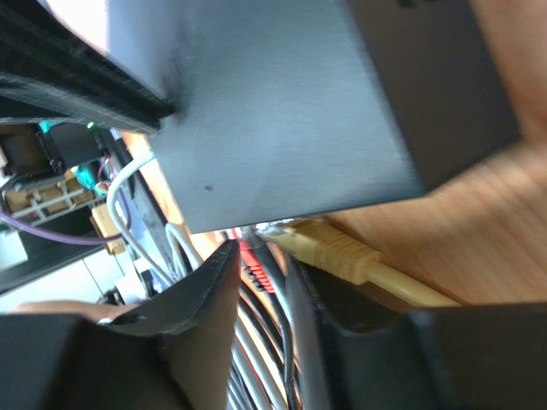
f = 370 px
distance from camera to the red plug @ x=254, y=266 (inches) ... 6.0
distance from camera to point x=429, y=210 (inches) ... 3.2
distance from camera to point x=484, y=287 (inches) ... 3.1
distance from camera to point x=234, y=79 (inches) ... 3.3
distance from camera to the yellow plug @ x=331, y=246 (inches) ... 4.3
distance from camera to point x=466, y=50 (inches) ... 2.2
